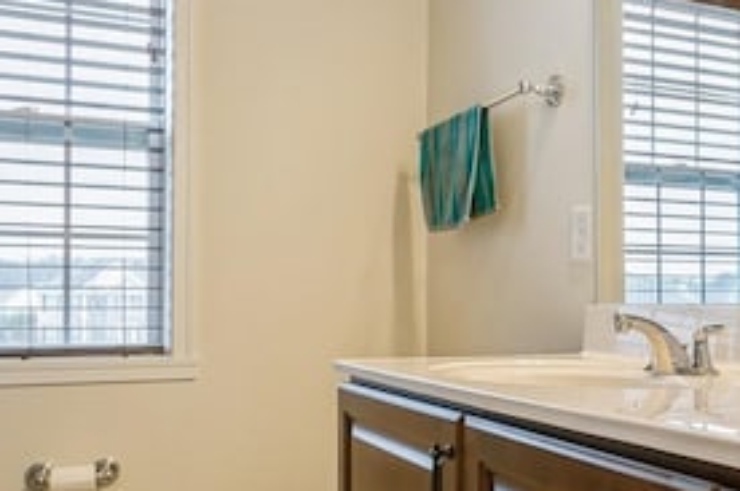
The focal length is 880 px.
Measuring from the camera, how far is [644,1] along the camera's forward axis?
1.72 m

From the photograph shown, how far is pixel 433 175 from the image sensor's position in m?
2.45

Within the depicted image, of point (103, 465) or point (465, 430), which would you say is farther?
point (103, 465)

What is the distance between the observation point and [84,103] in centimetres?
243

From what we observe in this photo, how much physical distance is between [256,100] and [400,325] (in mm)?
765

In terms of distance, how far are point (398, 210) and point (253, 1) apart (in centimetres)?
71

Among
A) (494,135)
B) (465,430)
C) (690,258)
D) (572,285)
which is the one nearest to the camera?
(465,430)

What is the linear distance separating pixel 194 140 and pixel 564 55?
104 cm

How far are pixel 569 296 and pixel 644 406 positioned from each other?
1.03 meters

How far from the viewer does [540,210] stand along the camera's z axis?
6.78 feet

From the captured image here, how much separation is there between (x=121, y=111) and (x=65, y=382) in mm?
720

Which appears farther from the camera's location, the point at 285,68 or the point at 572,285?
the point at 285,68

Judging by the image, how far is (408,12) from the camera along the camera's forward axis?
8.97 feet

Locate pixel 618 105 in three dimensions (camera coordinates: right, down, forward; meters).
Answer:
(0.51, -0.28, 1.78)

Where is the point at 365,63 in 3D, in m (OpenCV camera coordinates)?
(0.00, -0.53, 2.67)

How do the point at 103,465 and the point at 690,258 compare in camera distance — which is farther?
the point at 103,465

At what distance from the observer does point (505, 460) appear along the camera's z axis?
1.02 m

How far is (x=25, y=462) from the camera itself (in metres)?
2.30

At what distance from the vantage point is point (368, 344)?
103 inches

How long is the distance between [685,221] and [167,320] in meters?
1.42

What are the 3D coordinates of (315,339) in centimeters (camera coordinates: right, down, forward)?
(-15, 27, 257)

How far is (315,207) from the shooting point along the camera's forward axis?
2.59 m

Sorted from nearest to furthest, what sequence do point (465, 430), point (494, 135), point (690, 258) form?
point (465, 430), point (690, 258), point (494, 135)
